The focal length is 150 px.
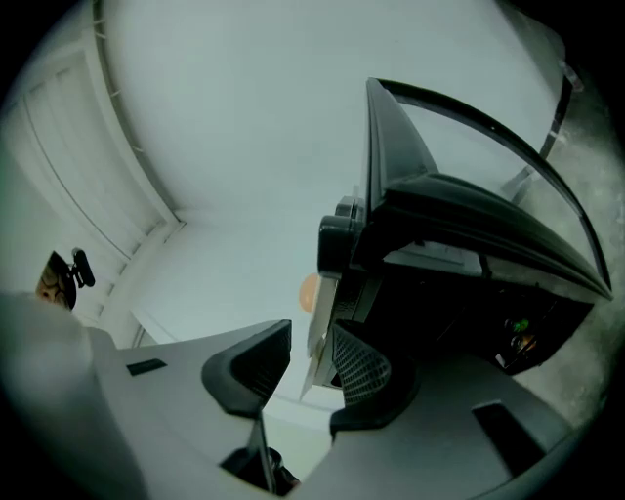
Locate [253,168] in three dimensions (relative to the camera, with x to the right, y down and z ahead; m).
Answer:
(-0.347, -0.472, 0.751)

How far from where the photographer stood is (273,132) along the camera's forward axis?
57.3 centimetres

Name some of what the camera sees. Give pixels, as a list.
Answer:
- egg plate (318,328)

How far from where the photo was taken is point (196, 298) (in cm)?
84.1

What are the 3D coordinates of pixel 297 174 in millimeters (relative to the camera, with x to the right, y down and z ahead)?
(-87, -402, 726)

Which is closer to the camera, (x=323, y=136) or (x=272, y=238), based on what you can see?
(x=323, y=136)

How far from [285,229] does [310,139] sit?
628 millimetres

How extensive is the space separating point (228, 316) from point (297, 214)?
76.2 centimetres

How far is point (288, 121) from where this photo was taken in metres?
0.52

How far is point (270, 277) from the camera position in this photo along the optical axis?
895mm

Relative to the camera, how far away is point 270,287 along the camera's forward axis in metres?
0.86

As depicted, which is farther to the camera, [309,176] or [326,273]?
[309,176]

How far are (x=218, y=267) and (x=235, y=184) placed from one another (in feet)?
1.98

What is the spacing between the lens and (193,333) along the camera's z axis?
2.292 ft

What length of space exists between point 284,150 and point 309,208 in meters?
0.35

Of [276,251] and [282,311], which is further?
[276,251]

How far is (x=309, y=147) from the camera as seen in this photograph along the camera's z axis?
60.6 cm

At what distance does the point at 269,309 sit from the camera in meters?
0.78
